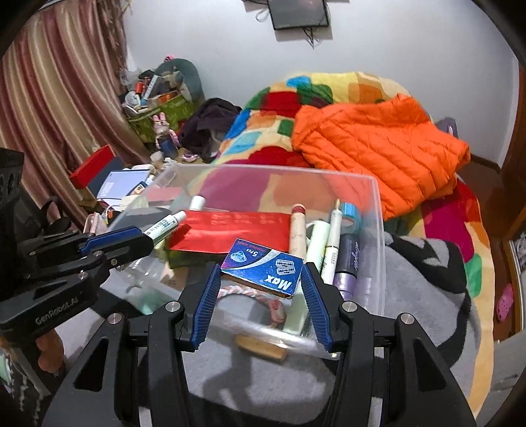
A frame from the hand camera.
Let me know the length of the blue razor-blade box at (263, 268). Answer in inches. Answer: About 2 in.
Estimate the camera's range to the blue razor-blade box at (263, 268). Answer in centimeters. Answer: About 12 cm.
